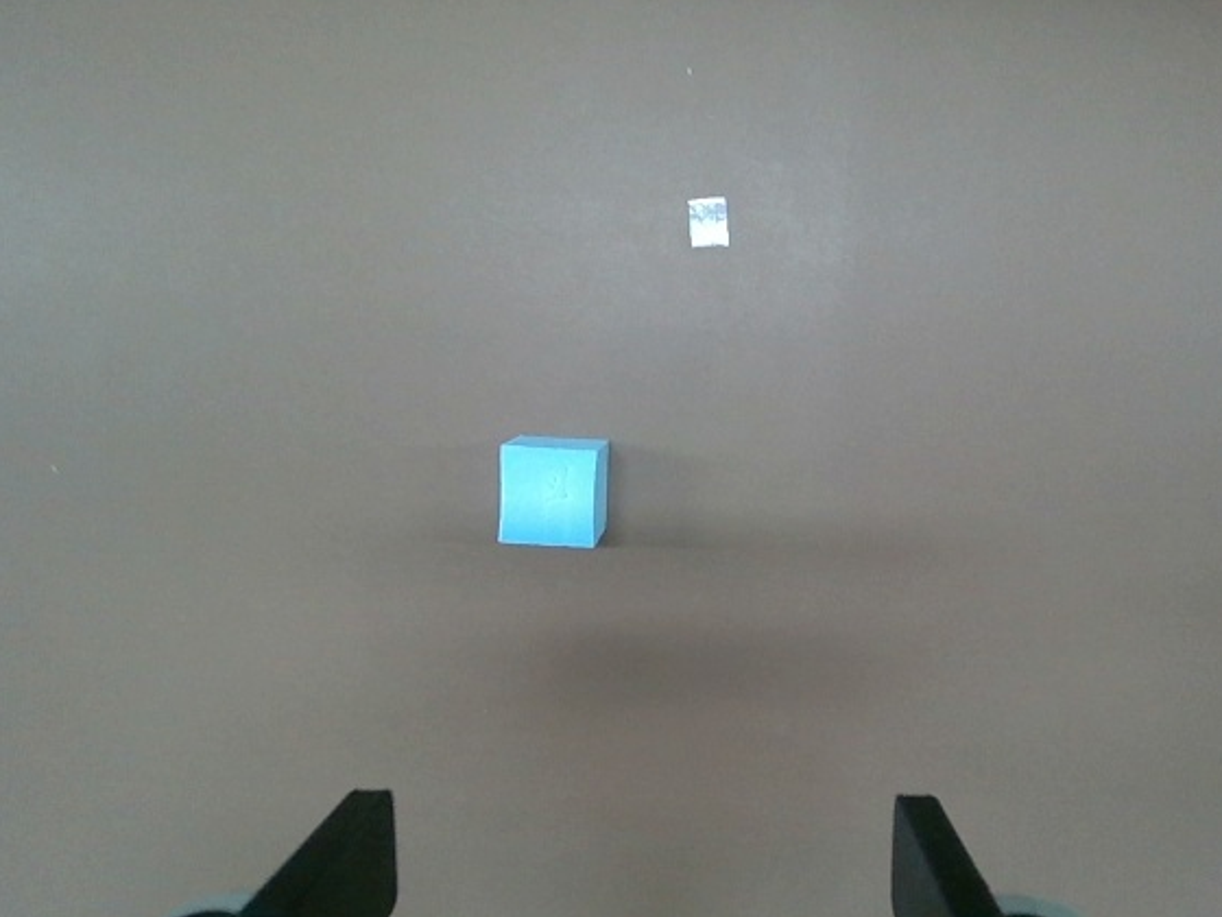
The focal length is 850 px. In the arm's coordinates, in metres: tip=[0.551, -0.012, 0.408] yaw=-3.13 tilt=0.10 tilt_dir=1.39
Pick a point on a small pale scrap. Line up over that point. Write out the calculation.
Small pale scrap: pixel (710, 221)
Spot straight below the gripper: (697, 467)
Offset right in the picture ≈ 0.012 m
Offset up in the picture ≈ 0.160 m
Picture right, in the arm's axes = (cos(yaw), sin(yaw)) = (cos(-3.13), sin(-3.13)) = (-1.000, -0.012)
Picture up, in the arm's axes = (-sin(yaw), cos(yaw)) = (0.012, -1.000)
Move = offset right × picture right + offset up × picture up = 0.012 × (-1.000, -0.012) + 0.160 × (0.012, -1.000) = (-0.010, -0.160) m
Target = tip + move = (0.551, -0.012) + (-0.010, -0.160) = (0.541, -0.172) m
Length of the move = √((-0.010)² + (-0.160)²) = 0.160 m
Lined up to begin with (within 0.02 m)? 0.160 ≥ 0.02, so no
